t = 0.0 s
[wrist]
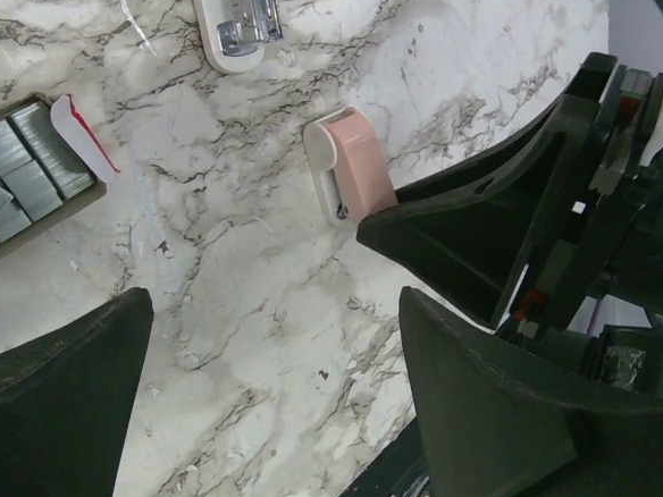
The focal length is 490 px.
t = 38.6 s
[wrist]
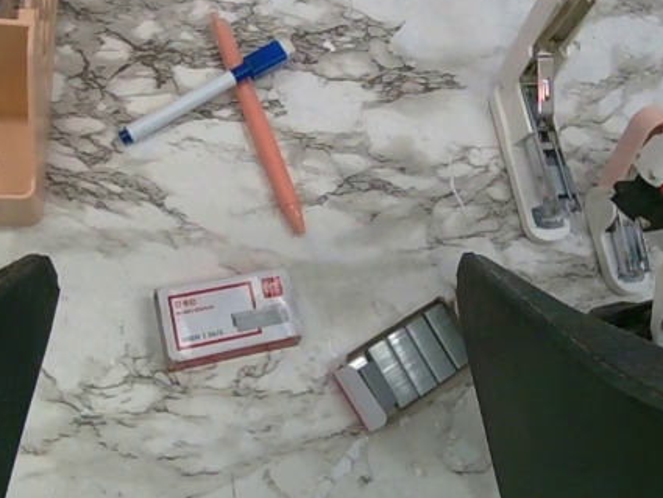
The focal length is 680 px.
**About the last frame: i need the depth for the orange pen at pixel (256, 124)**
Its depth is about 0.382 metres.

